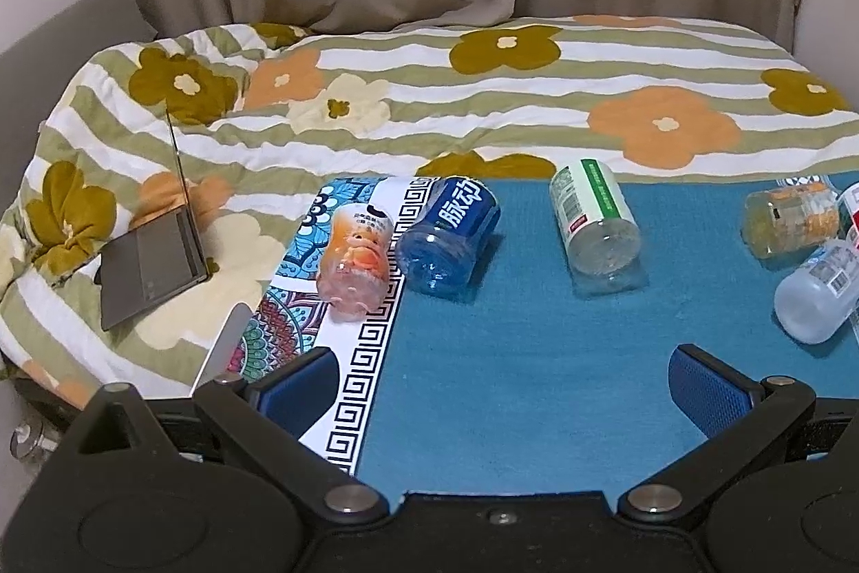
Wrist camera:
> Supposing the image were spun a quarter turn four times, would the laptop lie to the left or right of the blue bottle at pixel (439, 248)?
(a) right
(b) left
b
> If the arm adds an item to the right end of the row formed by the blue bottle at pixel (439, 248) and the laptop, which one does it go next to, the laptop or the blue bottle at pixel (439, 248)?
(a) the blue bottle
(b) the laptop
a
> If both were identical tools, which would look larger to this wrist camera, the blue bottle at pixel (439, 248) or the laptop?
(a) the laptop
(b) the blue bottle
b
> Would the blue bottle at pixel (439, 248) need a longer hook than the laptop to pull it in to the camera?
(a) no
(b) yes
a
